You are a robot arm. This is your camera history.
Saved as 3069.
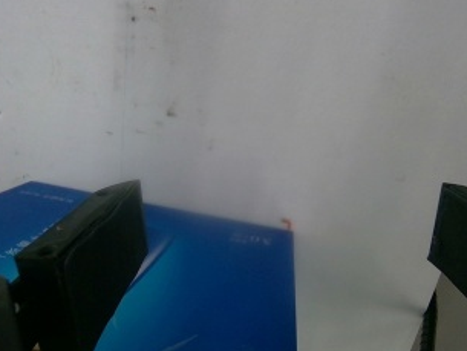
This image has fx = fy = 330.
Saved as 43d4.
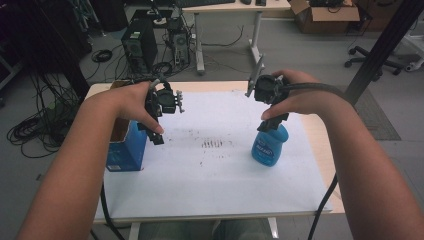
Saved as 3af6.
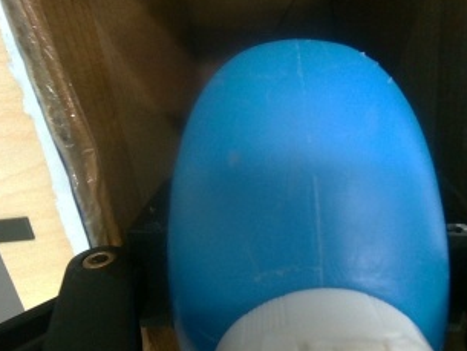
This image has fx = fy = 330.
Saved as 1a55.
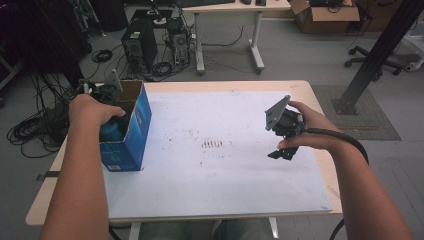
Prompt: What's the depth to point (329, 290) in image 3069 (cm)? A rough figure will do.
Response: That's 31cm.

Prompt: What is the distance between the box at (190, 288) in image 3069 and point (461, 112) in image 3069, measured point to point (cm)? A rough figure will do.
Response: About 24cm, straight-line.

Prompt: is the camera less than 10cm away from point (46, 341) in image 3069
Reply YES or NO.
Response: YES.

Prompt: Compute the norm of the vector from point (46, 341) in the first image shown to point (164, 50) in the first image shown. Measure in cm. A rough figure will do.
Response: Roughly 24cm in a straight line.

